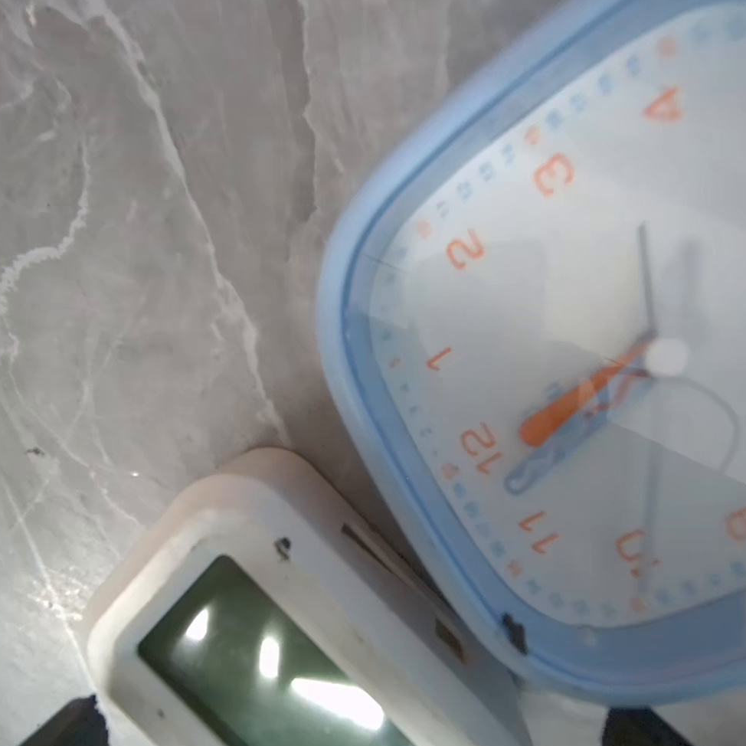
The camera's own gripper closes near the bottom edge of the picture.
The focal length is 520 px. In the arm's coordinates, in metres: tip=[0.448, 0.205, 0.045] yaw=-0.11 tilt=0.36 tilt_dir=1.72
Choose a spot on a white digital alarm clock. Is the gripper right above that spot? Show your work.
White digital alarm clock: pixel (309, 695)
Spot straight below the gripper: (357, 729)
Error right in the picture: about -0.009 m
Error up in the picture: about 0.006 m
Picture right, in the arm's axes = (cos(yaw), sin(yaw)) = (cos(-0.11), sin(-0.11)) = (0.994, -0.110)
Picture up, in the arm's axes = (-sin(yaw), cos(yaw)) = (0.110, 0.994)
Move = error right * picture right + error up * picture up = -0.009 * (0.994, -0.110) + 0.006 * (0.110, 0.994) = (-0.008, 0.007) m
New position = tip + move = (0.448, 0.205) + (-0.008, 0.007) = (0.440, 0.212) m
Length of the move = sqrt((-0.008)^2 + 0.007^2) = 0.011 m
Lined up (within 0.02 m)? 0.011 < 0.02, so yes
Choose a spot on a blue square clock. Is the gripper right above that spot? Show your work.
Blue square clock: pixel (708, 343)
Spot straight below the gripper: (357, 729)
Error right in the picture: about 0.052 m
Error up in the picture: about 0.065 m
Picture right, in the arm's axes = (cos(yaw), sin(yaw)) = (cos(-0.11), sin(-0.11)) = (0.994, -0.110)
Picture up, in the arm's axes = (-sin(yaw), cos(yaw)) = (0.110, 0.994)
Move = error right * picture right + error up * picture up = 0.052 * (0.994, -0.110) + 0.065 * (0.110, 0.994) = (0.059, 0.059) m
New position = tip + move = (0.448, 0.205) + (0.059, 0.059) = (0.507, 0.264) m
Length of the move = sqrt(0.059^2 + 0.059^2) = 0.083 m
Lined up (within 0.02 m)? 0.083 >= 0.02, so no
